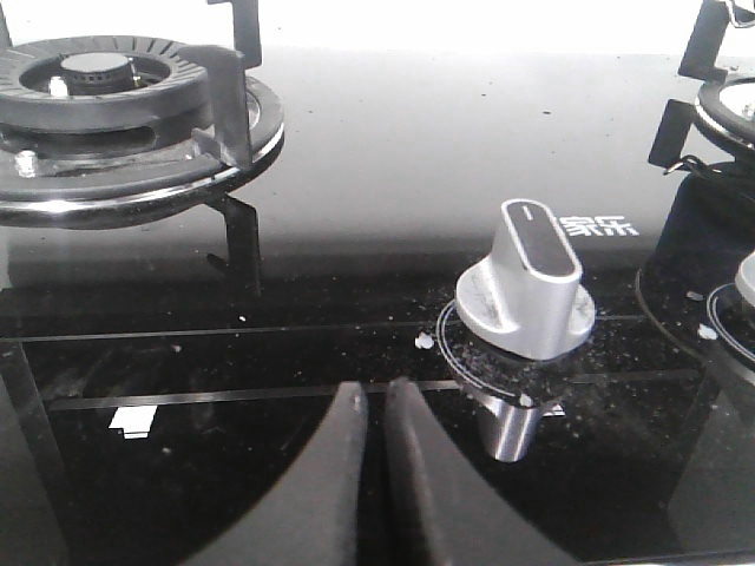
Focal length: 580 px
A grasp on the silver knob located at (523,300) requires a jaw opening of about 39 mm.
In camera coordinates, the silver knob located at (523,300) has a depth of 164 mm.
